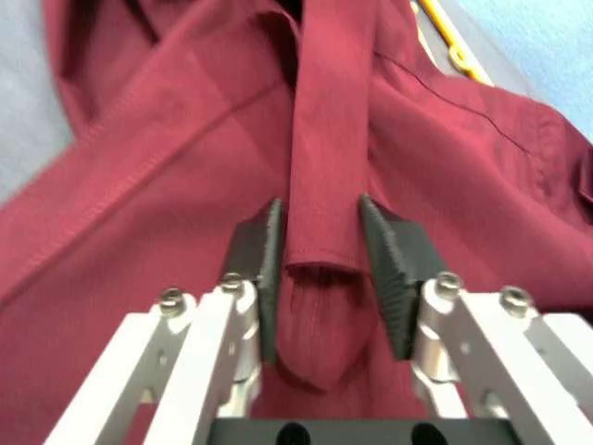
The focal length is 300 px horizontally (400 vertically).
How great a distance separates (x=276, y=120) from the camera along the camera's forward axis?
14.8 cm

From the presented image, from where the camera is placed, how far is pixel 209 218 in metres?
0.126

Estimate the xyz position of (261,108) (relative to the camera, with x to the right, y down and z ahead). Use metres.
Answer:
(-0.015, -0.041, 0.147)

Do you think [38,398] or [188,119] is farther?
[188,119]

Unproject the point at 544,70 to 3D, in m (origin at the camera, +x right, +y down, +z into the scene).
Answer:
(0.365, -0.164, 0.433)

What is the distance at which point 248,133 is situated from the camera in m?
0.142

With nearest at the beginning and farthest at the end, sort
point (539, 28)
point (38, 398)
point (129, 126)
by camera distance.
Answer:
point (38, 398) < point (129, 126) < point (539, 28)

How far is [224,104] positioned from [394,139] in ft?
0.286

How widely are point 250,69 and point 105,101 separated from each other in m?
0.067

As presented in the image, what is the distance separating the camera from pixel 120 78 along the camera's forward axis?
139 millimetres

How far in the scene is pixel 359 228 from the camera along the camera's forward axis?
13.1cm

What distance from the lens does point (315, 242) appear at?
125 mm

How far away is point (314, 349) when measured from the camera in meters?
0.124

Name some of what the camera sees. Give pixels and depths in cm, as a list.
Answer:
- red cloth (325,168): 13.3 cm

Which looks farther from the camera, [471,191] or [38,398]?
[471,191]

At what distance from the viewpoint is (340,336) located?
0.127m

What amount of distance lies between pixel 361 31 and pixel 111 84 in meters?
0.122

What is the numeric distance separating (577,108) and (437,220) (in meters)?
0.448
